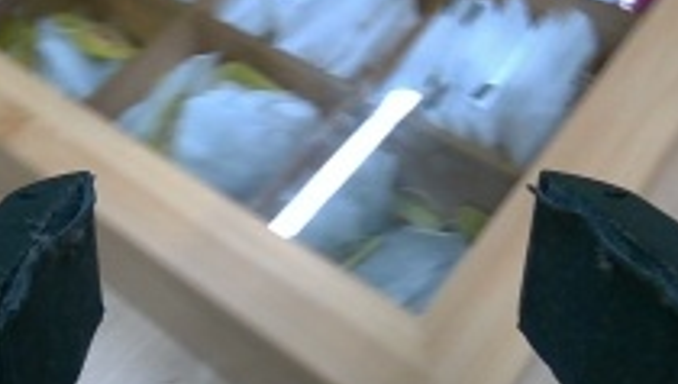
Query: Which has more distance from the camera: the point at (298, 324) or the point at (321, 201)? Answer in a sentence.
Result: The point at (321, 201) is further away.
Query: Is it the point at (585, 124) or the point at (369, 27) that's closer to the camera? Answer in a sentence.
Result: That's the point at (585, 124).
Query: If you measured from the camera, would the point at (553, 121) or the point at (644, 250) be closer? Answer in a sentence.
Result: The point at (644, 250) is closer.
Query: Please tell me the depth of the point at (334, 95) as seen from the camera. Answer in a sentence.
Result: I'd estimate 21.9cm.
Query: If I drew a straight line from the point at (369, 27) to the point at (585, 124), how long would it be? Tell me briefly.
Result: About 7.8cm, straight-line.
Query: Now find how far the point at (298, 324) is from the point at (321, 201). Tell me briefly.
Result: 5.1cm
